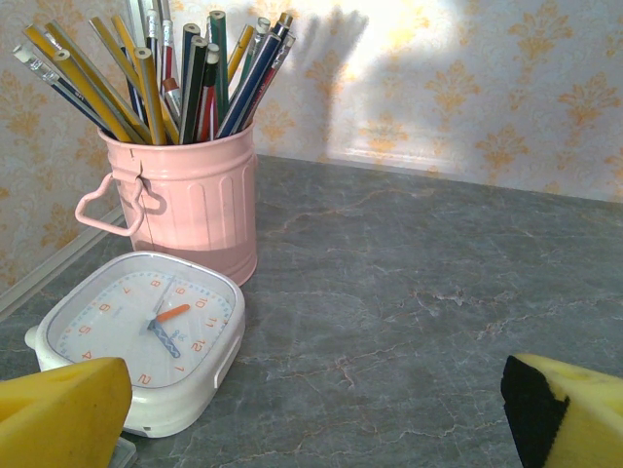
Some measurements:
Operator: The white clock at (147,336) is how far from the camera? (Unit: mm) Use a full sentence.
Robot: The white clock at (147,336) appears at a camera distance of 199 mm.
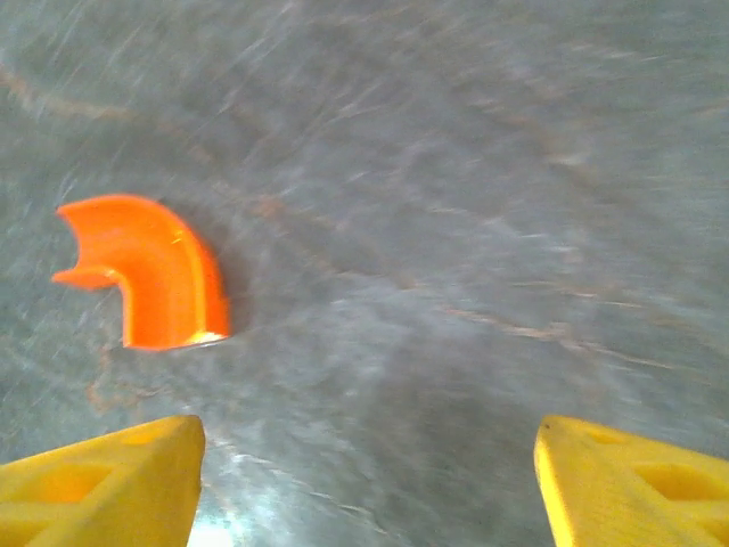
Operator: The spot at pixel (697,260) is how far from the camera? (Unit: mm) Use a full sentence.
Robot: The spot at pixel (697,260) appears at a camera distance of 154 mm.
